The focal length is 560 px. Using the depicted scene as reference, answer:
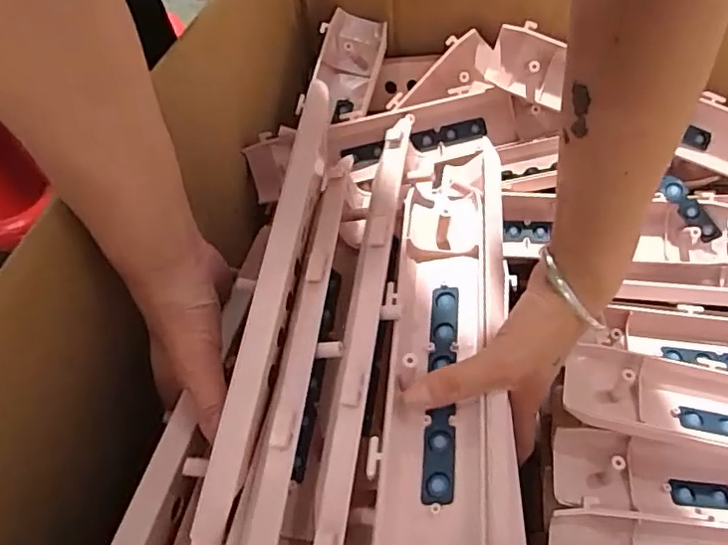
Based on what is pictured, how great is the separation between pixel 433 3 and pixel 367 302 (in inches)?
11.67

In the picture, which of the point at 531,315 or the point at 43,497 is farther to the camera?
the point at 43,497

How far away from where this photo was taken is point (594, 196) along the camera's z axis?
0.264 m

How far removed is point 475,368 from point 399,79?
335 millimetres

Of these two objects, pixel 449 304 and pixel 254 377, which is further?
pixel 449 304

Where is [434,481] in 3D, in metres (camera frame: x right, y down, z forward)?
(0.039, 0.107, 0.291)

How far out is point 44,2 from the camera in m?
0.264

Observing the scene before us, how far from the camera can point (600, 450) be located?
34.2cm

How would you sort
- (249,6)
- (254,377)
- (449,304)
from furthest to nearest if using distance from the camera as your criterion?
(249,6) → (449,304) → (254,377)

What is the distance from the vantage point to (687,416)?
32.8 centimetres

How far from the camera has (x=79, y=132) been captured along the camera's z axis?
0.293m

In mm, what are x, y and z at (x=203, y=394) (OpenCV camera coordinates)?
(-80, 64, 326)

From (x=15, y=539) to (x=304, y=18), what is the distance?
43.1 cm

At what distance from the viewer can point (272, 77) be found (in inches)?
19.79

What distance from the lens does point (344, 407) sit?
0.300 metres

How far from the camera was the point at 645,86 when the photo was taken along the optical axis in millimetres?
228

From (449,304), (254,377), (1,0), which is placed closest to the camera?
(1,0)

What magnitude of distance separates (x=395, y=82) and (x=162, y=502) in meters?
0.391

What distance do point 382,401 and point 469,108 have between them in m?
0.290

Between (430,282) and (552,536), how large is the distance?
0.165m

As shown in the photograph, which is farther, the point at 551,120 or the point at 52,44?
the point at 551,120

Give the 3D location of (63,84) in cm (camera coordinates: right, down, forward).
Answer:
(-13.0, -8.6, 28.1)

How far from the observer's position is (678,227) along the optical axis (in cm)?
40.6
